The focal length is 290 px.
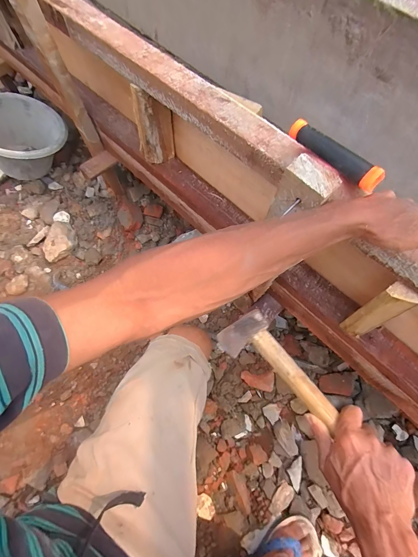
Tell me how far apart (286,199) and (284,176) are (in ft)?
0.10

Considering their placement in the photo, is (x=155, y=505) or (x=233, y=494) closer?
(x=155, y=505)

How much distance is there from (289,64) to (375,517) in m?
0.78

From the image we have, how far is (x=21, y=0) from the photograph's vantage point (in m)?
0.49

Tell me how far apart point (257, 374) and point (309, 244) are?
56.2cm

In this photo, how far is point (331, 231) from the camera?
0.975 ft

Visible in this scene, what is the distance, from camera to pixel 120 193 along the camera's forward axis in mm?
997

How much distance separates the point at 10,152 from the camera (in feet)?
2.68

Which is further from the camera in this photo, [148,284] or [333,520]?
[333,520]

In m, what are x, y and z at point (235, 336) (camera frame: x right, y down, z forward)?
(0.038, 0.082, 0.419)

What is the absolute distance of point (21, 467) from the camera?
647 millimetres

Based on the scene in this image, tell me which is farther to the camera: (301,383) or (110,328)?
(301,383)

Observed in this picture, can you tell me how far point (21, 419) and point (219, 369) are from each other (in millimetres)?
487

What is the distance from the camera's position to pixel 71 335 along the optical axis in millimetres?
205

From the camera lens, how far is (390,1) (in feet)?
1.50

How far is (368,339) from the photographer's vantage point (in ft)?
1.71

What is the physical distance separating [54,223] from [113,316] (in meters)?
0.81

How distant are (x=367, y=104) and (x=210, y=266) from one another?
0.55 meters

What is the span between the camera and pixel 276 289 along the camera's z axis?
0.61 m

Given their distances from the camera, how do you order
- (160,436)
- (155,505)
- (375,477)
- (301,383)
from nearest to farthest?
(375,477) < (301,383) < (155,505) < (160,436)

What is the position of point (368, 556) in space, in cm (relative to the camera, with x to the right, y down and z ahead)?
(15.2, 26.4, 27.9)

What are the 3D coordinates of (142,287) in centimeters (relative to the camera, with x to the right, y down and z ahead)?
(-5.4, 0.7, 24.0)

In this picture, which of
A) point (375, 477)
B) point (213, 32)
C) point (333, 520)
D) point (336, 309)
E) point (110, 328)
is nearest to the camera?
point (110, 328)
